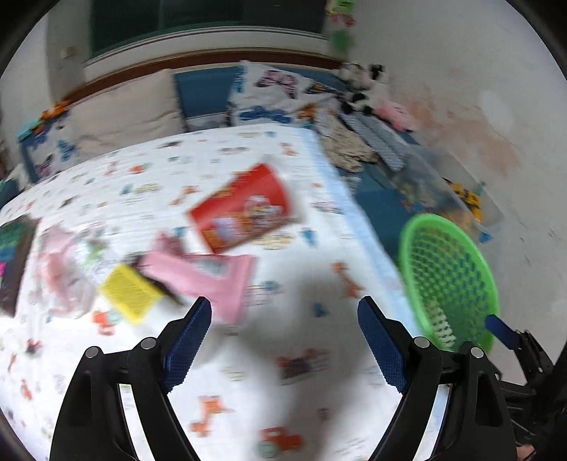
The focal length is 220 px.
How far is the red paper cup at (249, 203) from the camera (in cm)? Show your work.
Real size ≈ 10.2 cm
Edges: (197, 232), (284, 186)
Apparent size = sqrt((284 - 197)^2 + (232 - 186)^2) = 98 px
Distance = focal length * real size / apparent size = 220 * 10.2 / 98 = 22.9 cm
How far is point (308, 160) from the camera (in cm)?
39.2
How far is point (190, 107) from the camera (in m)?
0.90
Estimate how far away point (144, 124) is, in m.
0.76
